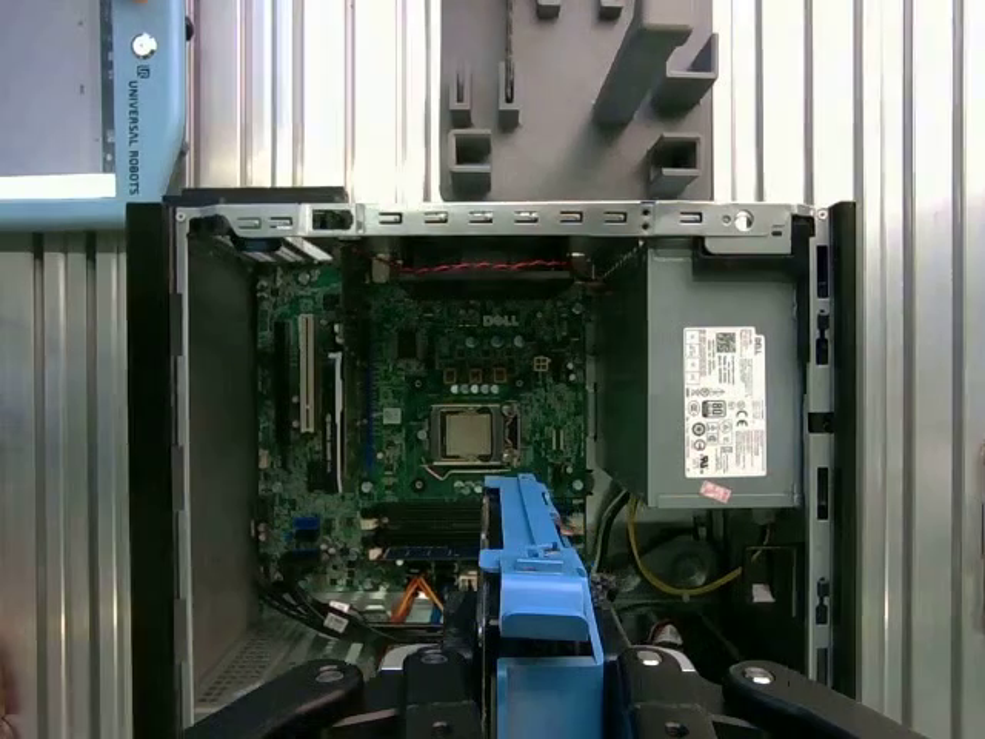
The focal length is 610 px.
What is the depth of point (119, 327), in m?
0.467
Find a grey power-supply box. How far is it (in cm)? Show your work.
Location: (724, 385)
Edge pixels: (712, 253), (717, 506)
Size in the image = √((717 − 712)² + (506 − 253)²) = 253 px
Real size ≈ 12.9 cm
Distance from the camera = focal length × real size ÷ size in the image = 610 × 12.9 ÷ 253 = 31.1 cm
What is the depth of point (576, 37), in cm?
45.6
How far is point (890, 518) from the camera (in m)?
0.474
